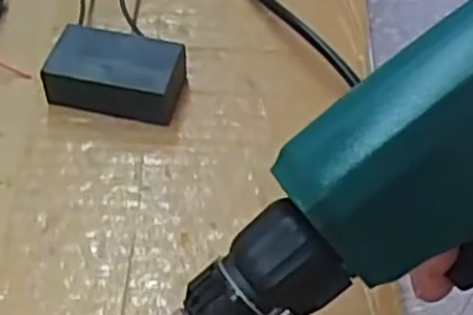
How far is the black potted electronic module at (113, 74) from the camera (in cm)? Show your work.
Opposite edges: (45, 59), (185, 87)
Real size ≈ 5.5 cm
Size in the image = √((185 − 45)² + (87 − 59)²) = 143 px
Focal length ≈ 780 px
Depth = focal length × real size / size in the image = 780 × 5.5 / 143 = 30.0 cm
